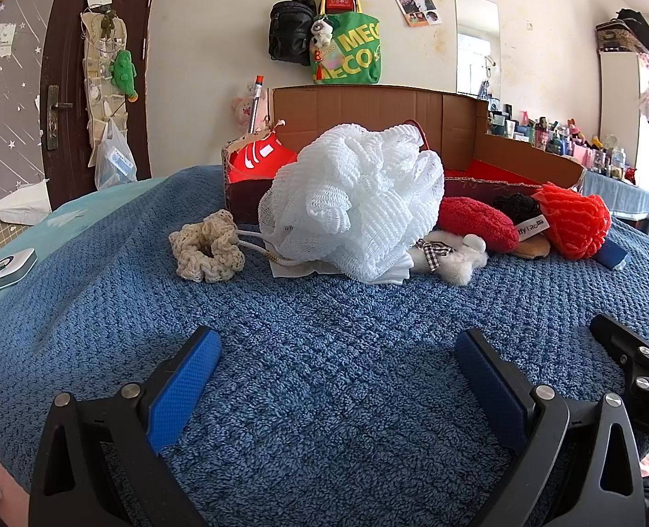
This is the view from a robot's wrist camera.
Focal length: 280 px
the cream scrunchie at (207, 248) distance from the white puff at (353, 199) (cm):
9
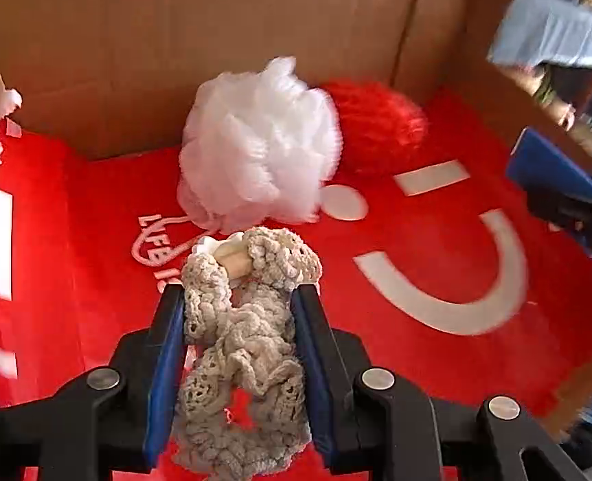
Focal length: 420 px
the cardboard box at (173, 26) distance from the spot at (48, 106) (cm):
9
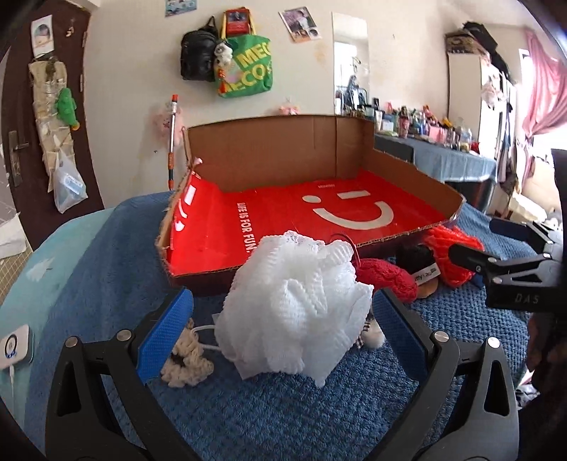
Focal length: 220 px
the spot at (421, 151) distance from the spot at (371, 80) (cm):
82
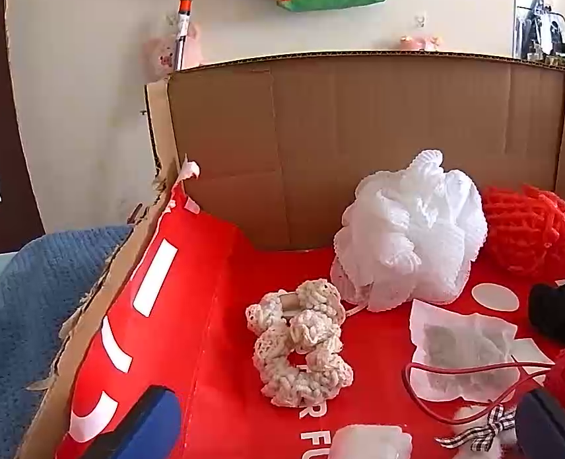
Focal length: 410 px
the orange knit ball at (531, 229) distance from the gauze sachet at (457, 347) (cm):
10
